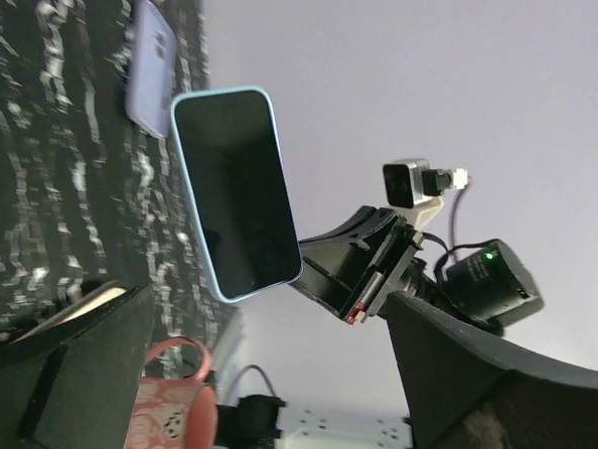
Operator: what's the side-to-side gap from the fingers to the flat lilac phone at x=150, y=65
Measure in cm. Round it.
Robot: 16 centimeters to the left.
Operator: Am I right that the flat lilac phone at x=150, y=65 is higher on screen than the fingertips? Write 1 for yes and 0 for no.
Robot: 1.
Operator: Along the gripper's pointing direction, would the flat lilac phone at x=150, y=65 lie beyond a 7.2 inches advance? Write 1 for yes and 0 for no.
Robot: 1
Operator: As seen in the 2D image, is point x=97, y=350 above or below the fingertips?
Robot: Below.
